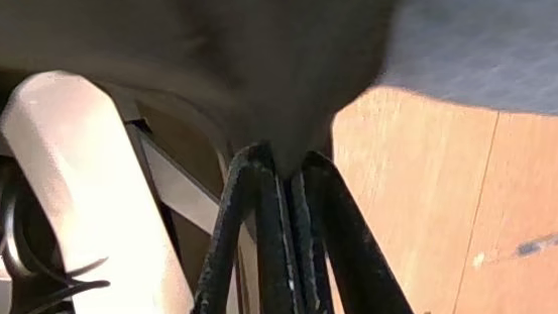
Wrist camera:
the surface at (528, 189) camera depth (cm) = 66.0
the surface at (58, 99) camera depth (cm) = 44.6
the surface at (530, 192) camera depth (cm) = 66.1
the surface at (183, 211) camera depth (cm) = 50.1
